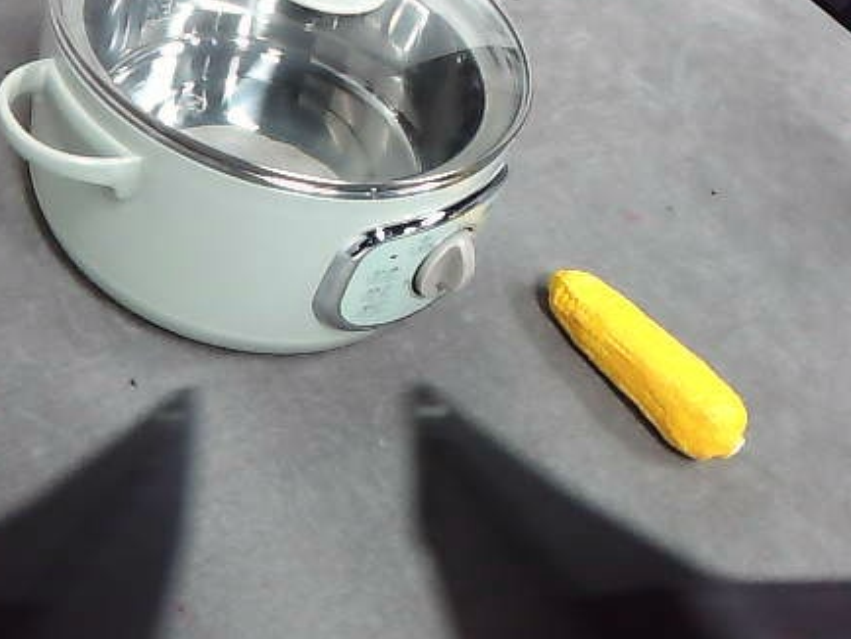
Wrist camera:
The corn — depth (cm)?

About 48.3 cm

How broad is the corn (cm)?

About 4.4 cm

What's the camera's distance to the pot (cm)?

About 38.8 cm

